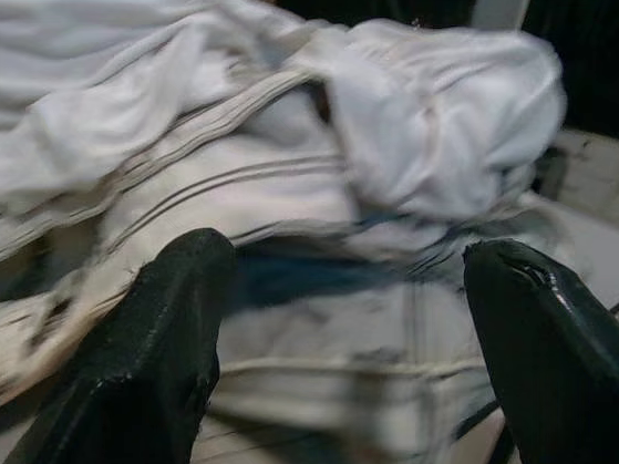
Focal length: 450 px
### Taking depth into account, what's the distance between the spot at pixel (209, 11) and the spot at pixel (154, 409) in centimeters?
26.6 centimeters

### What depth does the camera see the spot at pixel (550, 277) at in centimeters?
7.5 centimeters

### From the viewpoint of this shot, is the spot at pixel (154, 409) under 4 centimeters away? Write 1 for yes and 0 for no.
0

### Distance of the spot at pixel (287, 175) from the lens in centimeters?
20.7 centimeters

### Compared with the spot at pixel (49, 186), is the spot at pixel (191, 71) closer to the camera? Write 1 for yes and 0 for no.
0

